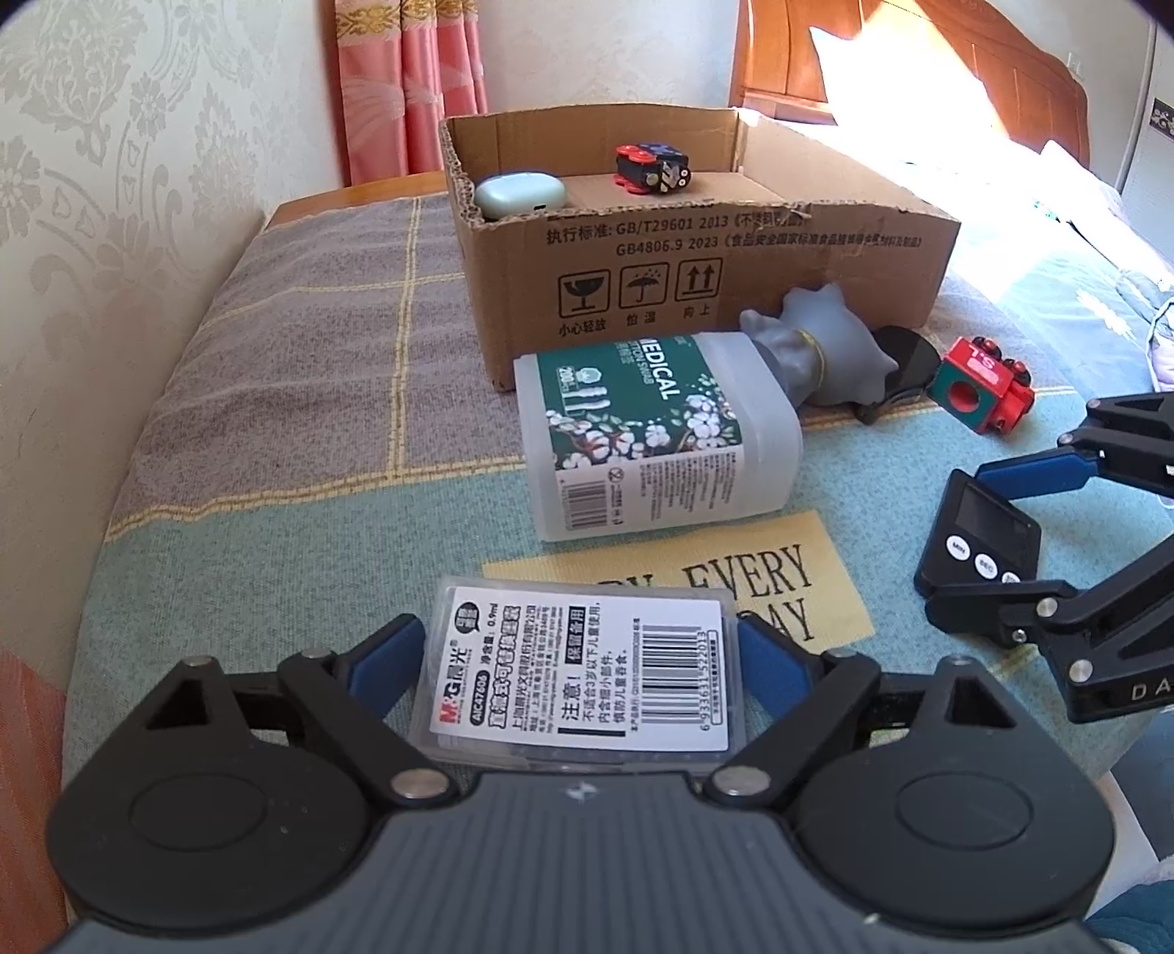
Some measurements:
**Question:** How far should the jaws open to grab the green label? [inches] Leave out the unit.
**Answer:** 2.2

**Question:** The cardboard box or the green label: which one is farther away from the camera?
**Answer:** cardboard box

